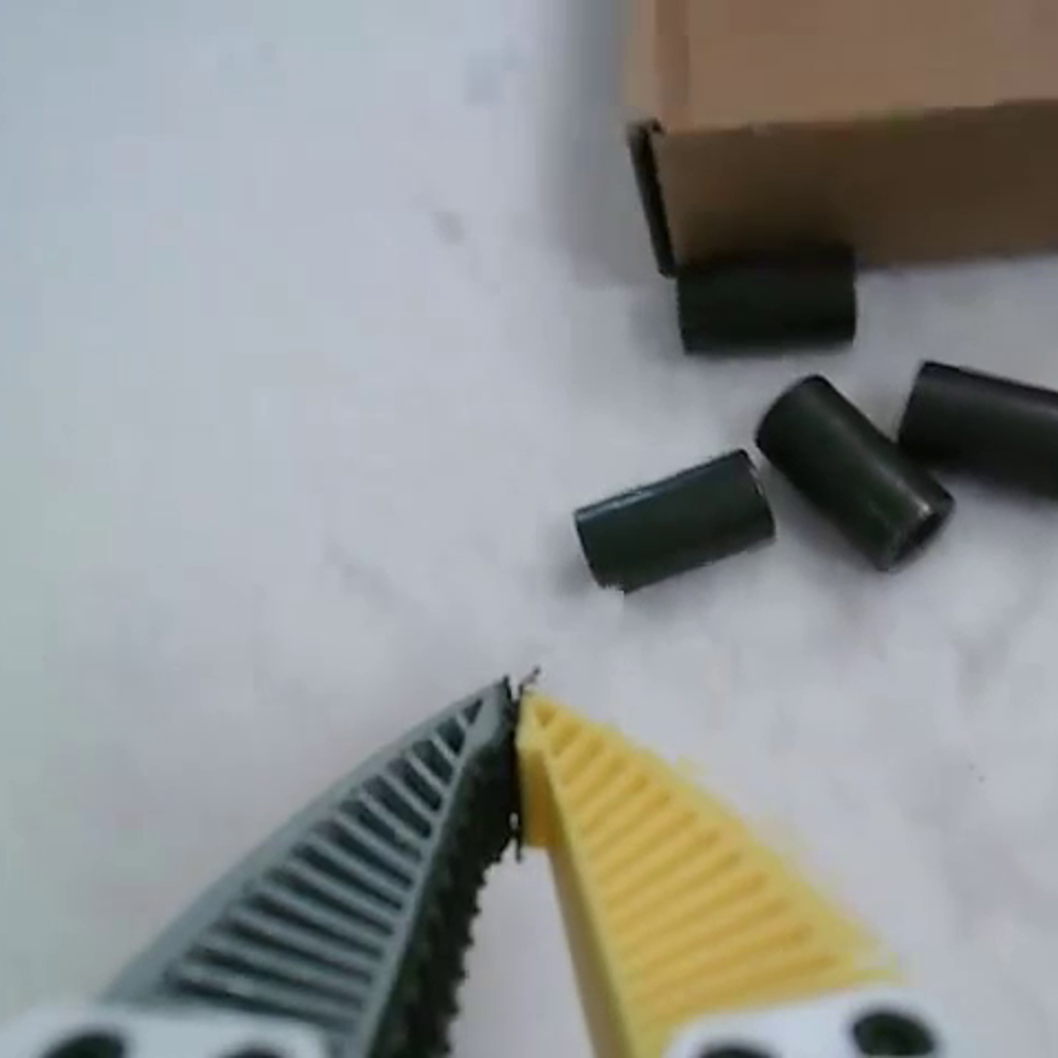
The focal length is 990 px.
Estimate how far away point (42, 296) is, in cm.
26.6
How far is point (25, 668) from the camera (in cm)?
21.8
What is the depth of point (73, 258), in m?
0.269
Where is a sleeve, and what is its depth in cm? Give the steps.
Location: (675, 521)
Opposite edges: (587, 557), (762, 492)
Span in the image = √((762 − 587)² + (557 − 492)²) = 187 px
Physical span ≈ 3.3 cm
Depth = focal length × physical span ÷ span in the image = 990 × 3.3 ÷ 187 = 17.5 cm
